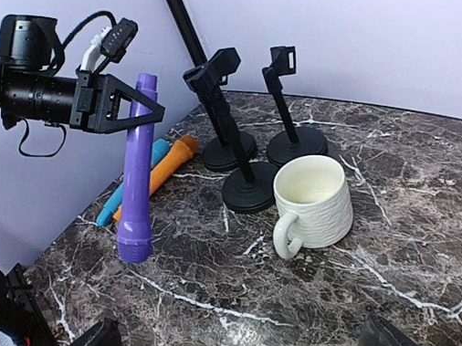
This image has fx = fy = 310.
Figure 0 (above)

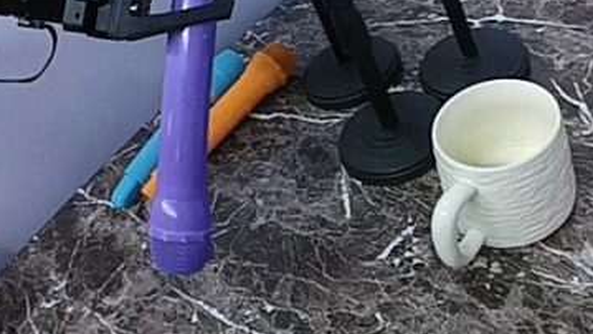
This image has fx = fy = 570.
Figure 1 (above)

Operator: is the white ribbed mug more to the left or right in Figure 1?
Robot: right
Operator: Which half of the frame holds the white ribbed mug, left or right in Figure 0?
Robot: right
